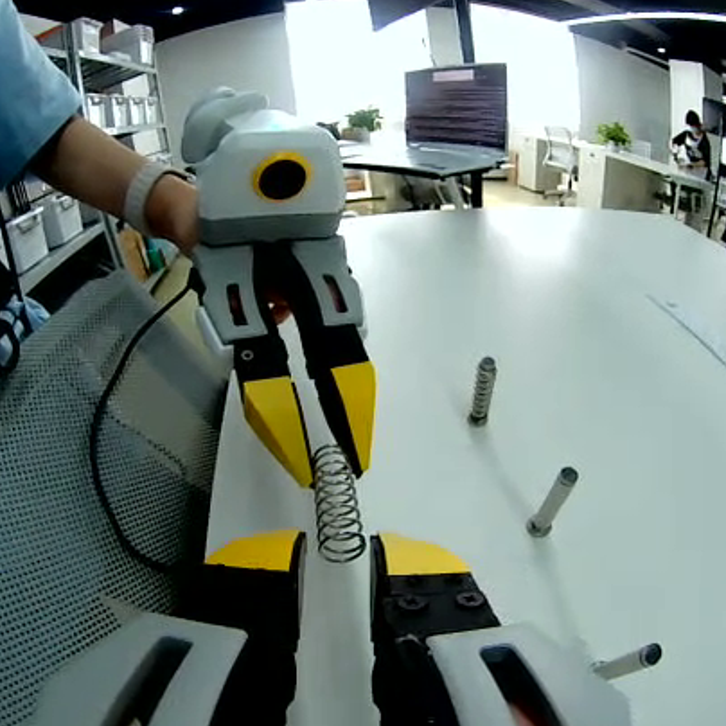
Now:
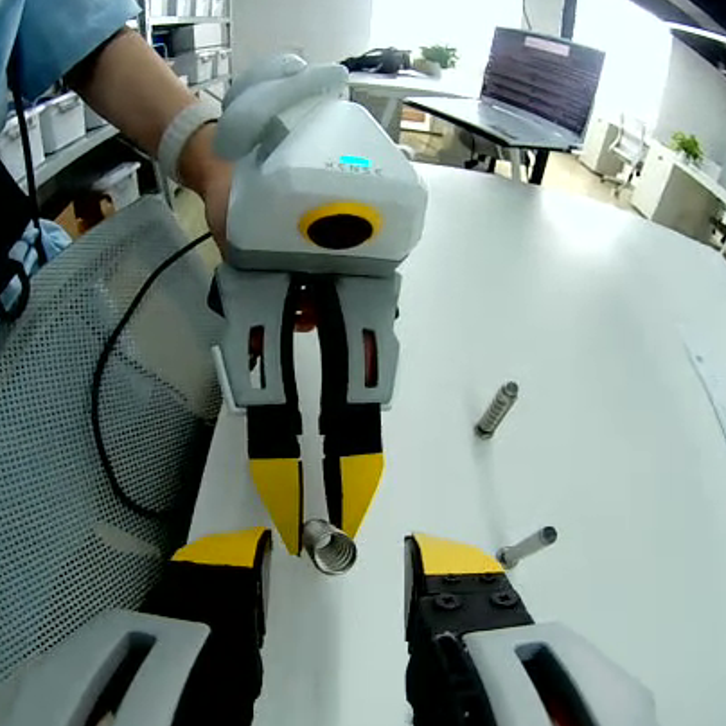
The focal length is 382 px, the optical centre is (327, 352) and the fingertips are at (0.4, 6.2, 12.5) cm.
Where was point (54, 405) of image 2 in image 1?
[51, 459]
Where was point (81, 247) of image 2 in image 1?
[63, 314]
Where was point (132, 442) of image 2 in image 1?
[133, 498]
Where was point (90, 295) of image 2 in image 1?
[77, 364]
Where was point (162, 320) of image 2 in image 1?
[147, 383]
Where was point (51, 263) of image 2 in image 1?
[37, 331]
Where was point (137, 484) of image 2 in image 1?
[143, 538]
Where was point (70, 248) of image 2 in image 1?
[54, 317]
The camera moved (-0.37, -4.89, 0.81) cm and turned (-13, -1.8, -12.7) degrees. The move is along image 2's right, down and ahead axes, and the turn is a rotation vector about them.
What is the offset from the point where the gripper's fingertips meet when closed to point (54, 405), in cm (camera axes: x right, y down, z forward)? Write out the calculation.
In image 1: (51, 459)
Lens distortion: large, but it has little effect on this depth
Corrected for the turn = (51, 459) rotated by (13, 1.8, 12.7) degrees = (67, 310)
Shift in y = 310 - 405 = -95 px
Pixels from centre = 310 - 352 = -42 px
Depth = (focal length × move down - pixels from centre × move ahead) / shift = (382 × (-4.89) - (-42) × 0.81) / (-95) = (-1867.98 - (-34.02)) / (-95) = -1833.96 / (-95) = 19.3 cm
Right of the camera ≈ -17.1 cm
Down from the camera ≈ 3.3 cm
Offset = (right, down, depth) - fingertips = (-17.1, 3.3, 19.3) - (0.4, 6.2, 12.5) = (-17.5, -2.9, 6.8) cm
Would the fingertips close on that exact spot? no
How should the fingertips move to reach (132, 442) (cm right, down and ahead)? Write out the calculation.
In image 1: (133, 498)
Lens distortion: large, but it has little effect on this depth
Corrected for the turn = (133, 498) rotated by (13, 1.8, 12.7) degrees = (140, 363)
Shift in y = 363 - 442 = -79 px
Pixels from centre = 363 - 352 = 11 px
Depth = (focal length × move down - pixels from centre × move ahead) / shift = (382 × (-4.89) - 11 × 0.81) / (-79) = (-1867.98 - 8.91) / (-79) = -1876.89 / (-79) = 23.8 cm
Right of the camera ≈ -13.8 cm
Down from the camera ≈ 6.4 cm
Offset = (right, down, depth) - fingertips = (-13.8, 6.4, 23.8) - (0.4, 6.2, 12.5) = (-14.2, 0.2, 11.3) cm
Would the fingertips close on that exact spot? no
